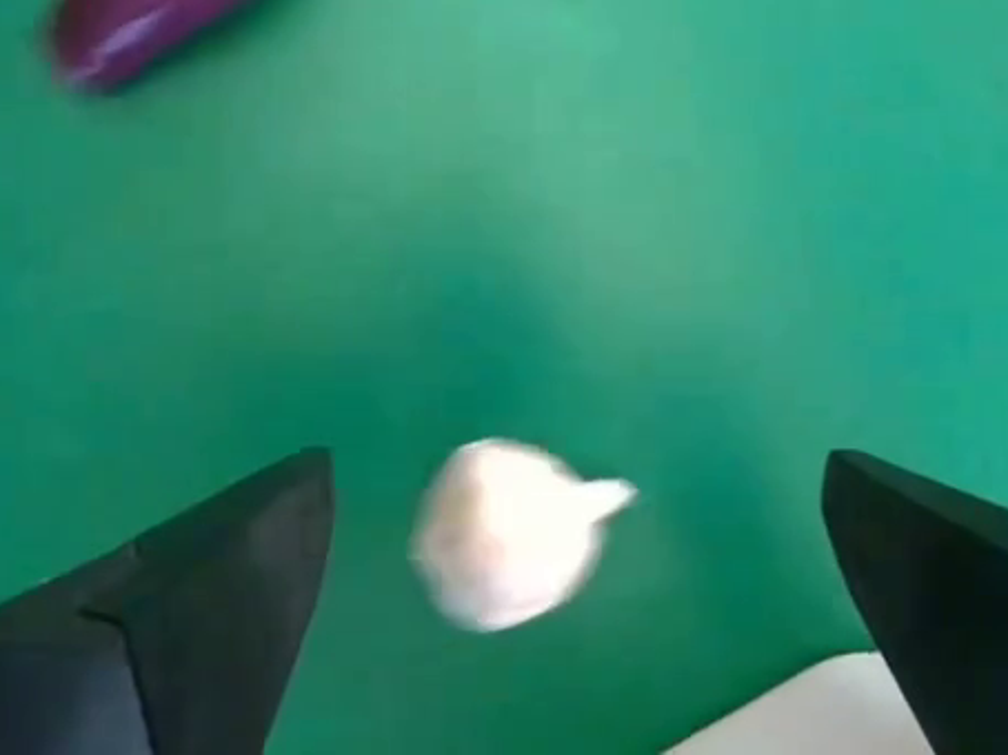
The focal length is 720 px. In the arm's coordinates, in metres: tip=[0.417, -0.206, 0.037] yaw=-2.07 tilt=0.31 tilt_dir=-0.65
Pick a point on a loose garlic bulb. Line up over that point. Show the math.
Loose garlic bulb: at (505, 534)
Going straight down, the gripper lands at: (562, 440)
Error right in the picture ≈ -0.012 m
Error up in the picture ≈ -0.011 m
Picture right, in the arm's axes = (cos(yaw), sin(yaw)) = (cos(-2.07), sin(-2.07)) = (-0.479, -0.878)
Picture up, in the arm's axes = (-sin(yaw), cos(yaw)) = (0.878, -0.479)
Move = error right × picture right + error up × picture up = -0.012 × (-0.479, -0.878) + (-0.011) × (0.878, -0.479) = (-0.004, 0.016) m
New position = tip + move = (0.417, -0.206) + (-0.004, 0.016) = (0.413, -0.190) m
Distance to move = √((-0.004)² + 0.016²) = 0.016 m
Lined up to begin with (within 0.02 m)? 0.016 < 0.02, so yes
